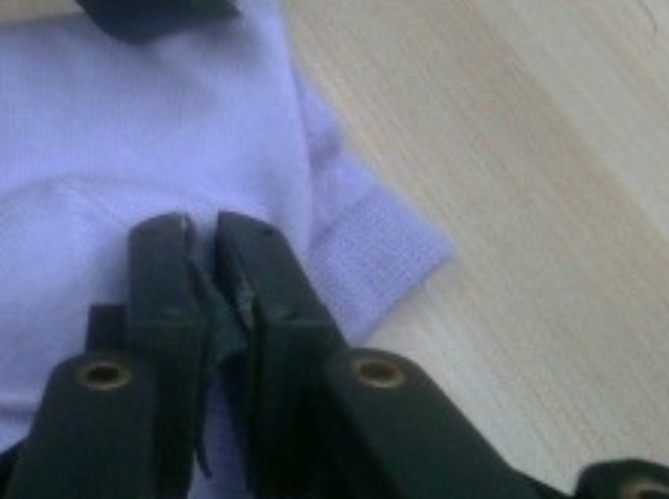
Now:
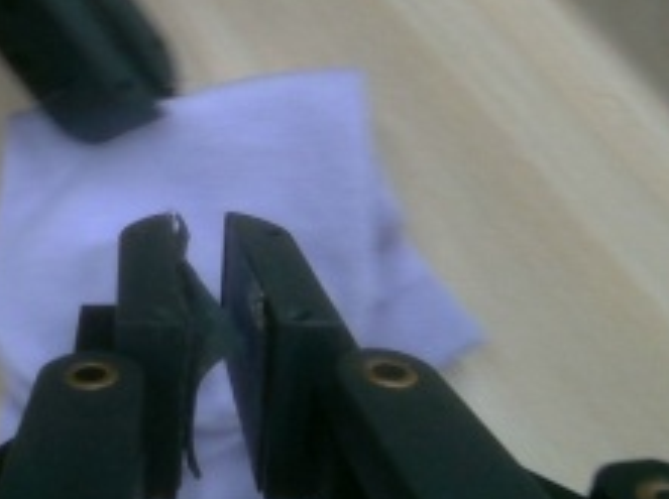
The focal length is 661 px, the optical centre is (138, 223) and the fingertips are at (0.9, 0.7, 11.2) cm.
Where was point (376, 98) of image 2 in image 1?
out of view
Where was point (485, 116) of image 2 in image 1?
[481, 19]
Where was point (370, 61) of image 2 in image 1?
out of view
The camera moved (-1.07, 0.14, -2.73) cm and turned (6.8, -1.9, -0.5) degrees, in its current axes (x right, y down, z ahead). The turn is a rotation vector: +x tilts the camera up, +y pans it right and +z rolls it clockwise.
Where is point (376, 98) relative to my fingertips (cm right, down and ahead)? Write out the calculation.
In image 1: out of view, so can't triangulate
Depth ~ 17.4 cm
Right of the camera = (x - centre x) * depth / focal length = (376 - 138) * 17.4 / 661 = 6.3 cm
Down from the camera = (y - centre y) * depth / focal length = (98 - 223) * 17.4 / 661 = -3.3 cm
Offset = (right, down, depth) - fingertips = (6.3, -3.3, 17.4) - (0.9, 0.7, 11.2) = (5.4, -4.0, 6.2) cm
Between the fingers? no
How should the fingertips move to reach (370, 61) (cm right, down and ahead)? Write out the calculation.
In image 1: out of view, so can't triangulate
Depth ~ 17.9 cm
Right of the camera = (x - centre x) * depth / focal length = (370 - 138) * 17.9 / 661 = 6.3 cm
Down from the camera = (y - centre y) * depth / focal length = (61 - 223) * 17.9 / 661 = -4.4 cm
Offset = (right, down, depth) - fingertips = (6.3, -4.4, 17.9) - (0.9, 0.7, 11.2) = (5.4, -5.1, 6.7) cm
Between the fingers? no
